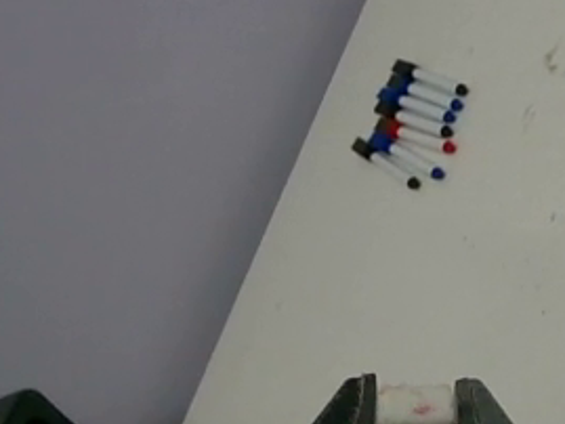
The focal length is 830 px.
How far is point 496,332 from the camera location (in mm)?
497

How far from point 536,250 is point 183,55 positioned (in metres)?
0.426

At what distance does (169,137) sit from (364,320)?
289 millimetres

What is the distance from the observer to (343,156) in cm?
74.8

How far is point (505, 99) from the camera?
588 mm

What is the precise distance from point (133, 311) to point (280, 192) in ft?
0.611

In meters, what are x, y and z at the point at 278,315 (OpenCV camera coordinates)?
(-0.003, 0.091, 0.728)

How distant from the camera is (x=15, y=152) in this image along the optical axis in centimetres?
74.6

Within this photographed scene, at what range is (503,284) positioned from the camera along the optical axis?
0.511m

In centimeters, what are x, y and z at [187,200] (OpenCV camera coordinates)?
(-8.7, -1.0, 81.9)

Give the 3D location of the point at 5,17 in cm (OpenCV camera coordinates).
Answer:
(-22.3, -15.8, 73.3)

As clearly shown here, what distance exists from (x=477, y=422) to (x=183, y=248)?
2.356 ft

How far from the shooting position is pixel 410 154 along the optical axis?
655 millimetres

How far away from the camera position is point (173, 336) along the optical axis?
32.55 inches

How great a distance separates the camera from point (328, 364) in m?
0.636

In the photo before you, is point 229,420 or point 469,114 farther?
point 229,420

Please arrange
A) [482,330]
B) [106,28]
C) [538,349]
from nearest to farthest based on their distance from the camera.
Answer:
1. [538,349]
2. [482,330]
3. [106,28]

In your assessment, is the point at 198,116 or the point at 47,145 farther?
the point at 198,116

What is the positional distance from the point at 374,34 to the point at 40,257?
36.4 cm

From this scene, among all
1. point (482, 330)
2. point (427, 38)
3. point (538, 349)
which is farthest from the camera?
point (427, 38)

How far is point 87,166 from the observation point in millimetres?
774

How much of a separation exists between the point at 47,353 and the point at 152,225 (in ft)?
0.483

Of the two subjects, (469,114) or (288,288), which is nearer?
(469,114)
